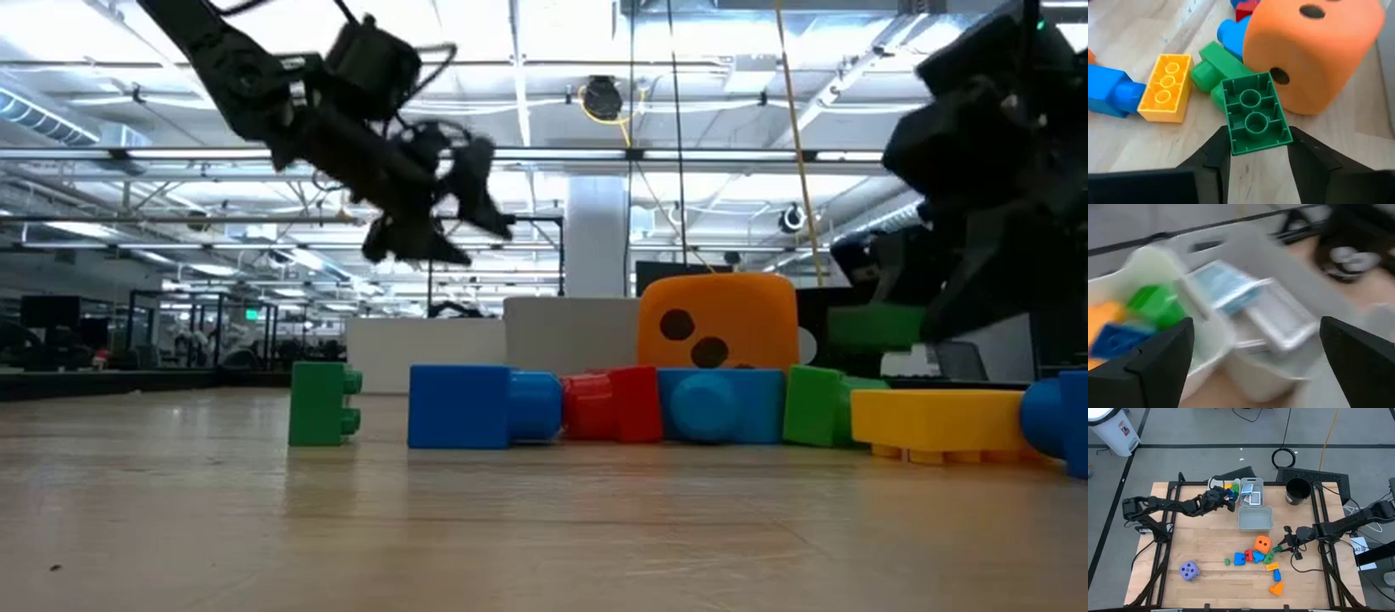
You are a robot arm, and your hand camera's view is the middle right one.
- In gripper-forward terms, how far away is the white bin seen at <1093, 290> from the tips? Answer in a sentence.
- Looking down the gripper's axis, the fingertips are behind the white bin seen at <1093, 290> by 10.7 centimetres.
- How much do the fingers need to go left or right to get in line with the white bin seen at <1093, 290>? Answer in a sentence.
- To line the gripper up with the white bin seen at <1093, 290>, it needs to move 14.9 centimetres to the left.
